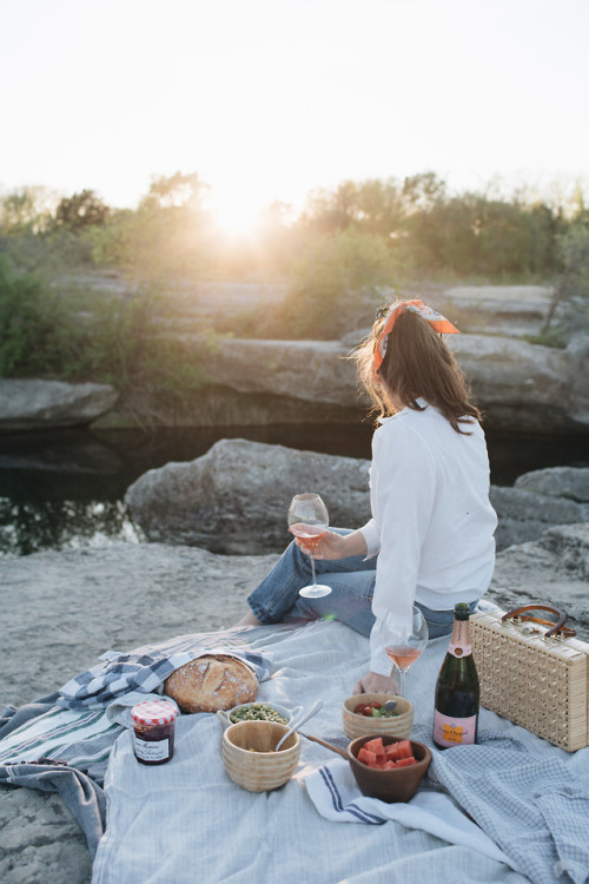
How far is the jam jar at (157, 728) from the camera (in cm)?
257.4
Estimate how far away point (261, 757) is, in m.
2.447
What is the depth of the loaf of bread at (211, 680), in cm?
298.8
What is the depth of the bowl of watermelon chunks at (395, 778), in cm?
235.0
